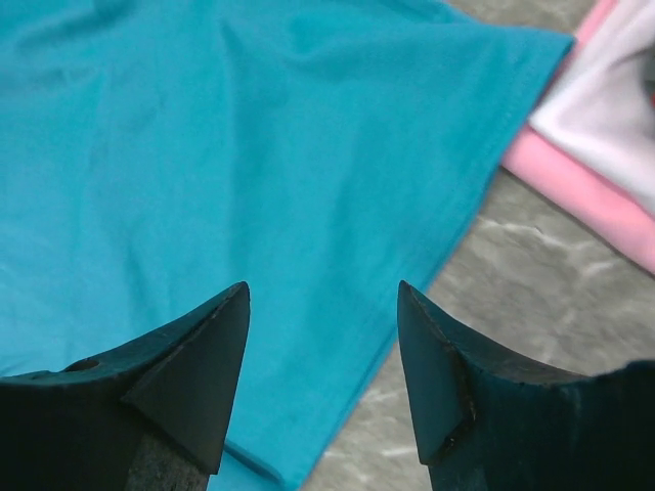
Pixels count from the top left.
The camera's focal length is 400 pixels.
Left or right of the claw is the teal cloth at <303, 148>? That's left.
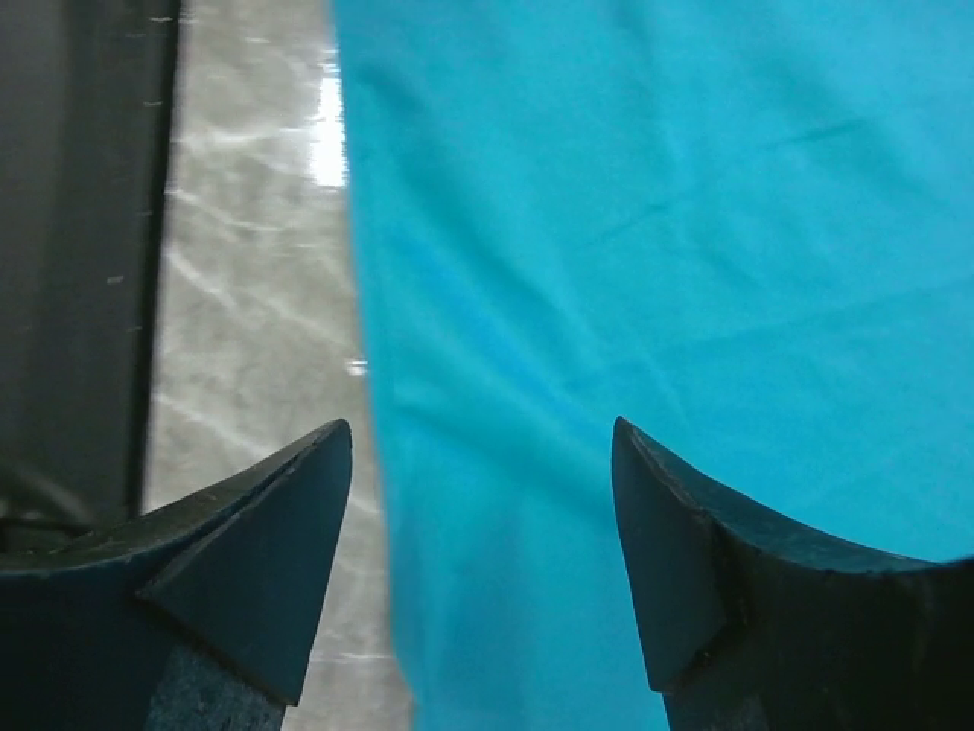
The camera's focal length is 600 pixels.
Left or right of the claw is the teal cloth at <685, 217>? That's right.
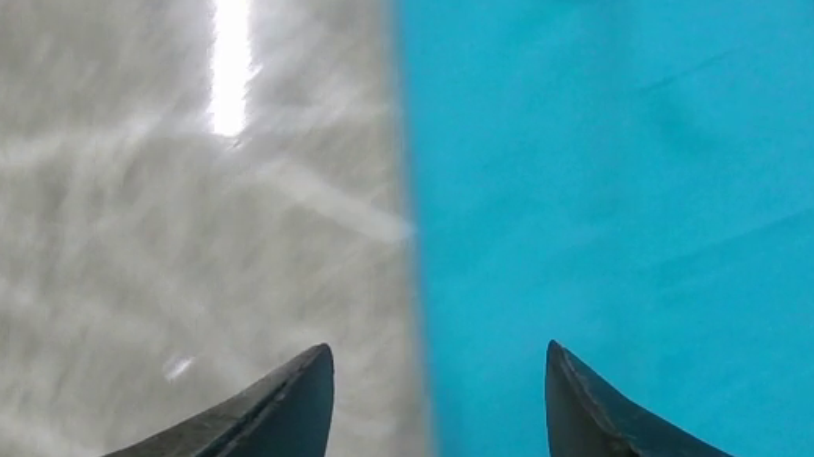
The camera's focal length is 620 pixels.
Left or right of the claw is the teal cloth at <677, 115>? That's right.
